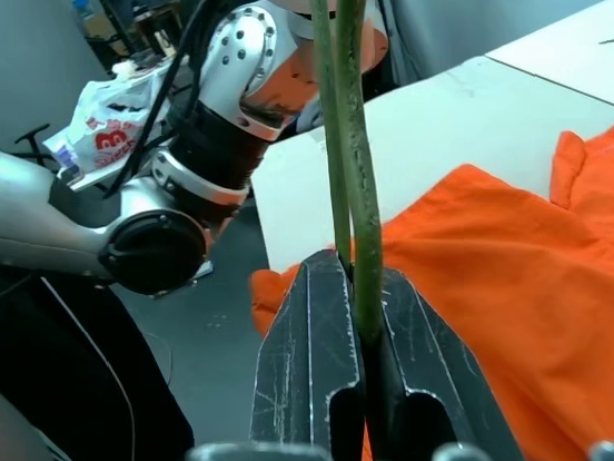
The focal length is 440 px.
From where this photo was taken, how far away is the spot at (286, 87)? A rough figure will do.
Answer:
10 inches
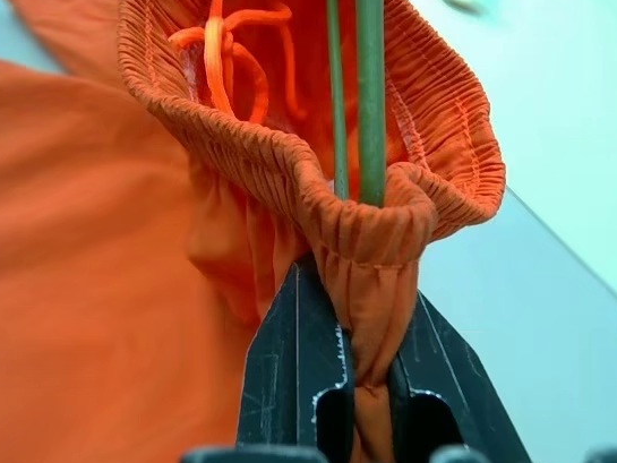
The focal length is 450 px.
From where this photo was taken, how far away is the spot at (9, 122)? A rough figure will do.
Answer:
9 inches
